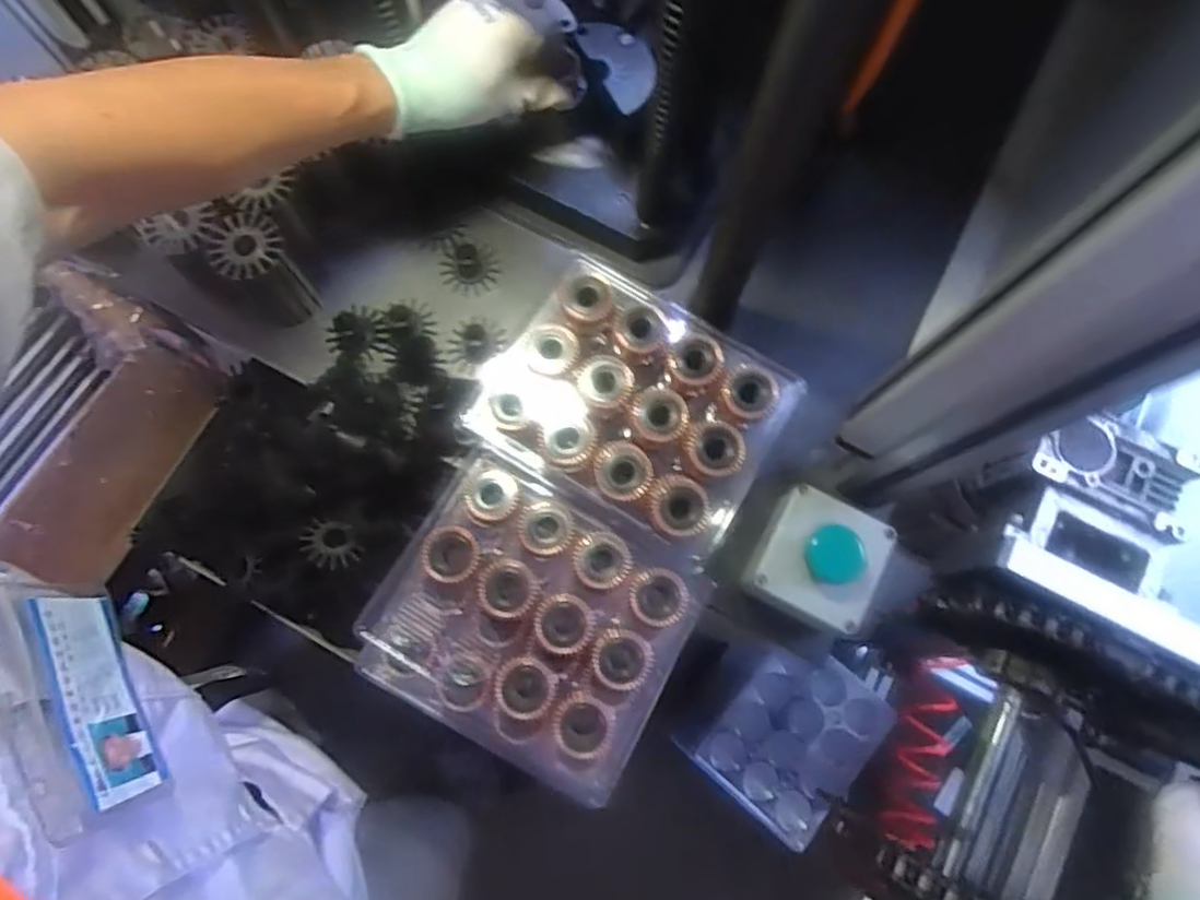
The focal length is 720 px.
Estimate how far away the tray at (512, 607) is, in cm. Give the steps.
Edge pixels: (405, 547), (660, 697)
Actual size ~ 20.5 cm
Apparent size = sqrt((660 - 405)**2 + (697 - 547)**2) = 296 px
Distance = focal length * actual size / apparent size = 720 * 20.5 / 296 = 49.9 cm
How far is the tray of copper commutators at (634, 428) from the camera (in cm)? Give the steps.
Edge pixels: (488, 359), (744, 501)
Actual size ~ 20.0 cm
Apparent size = sqrt((744 - 488)**2 + (501 - 359)**2) = 293 px
Distance = focal length * actual size / apparent size = 720 * 20.0 / 293 = 49.1 cm
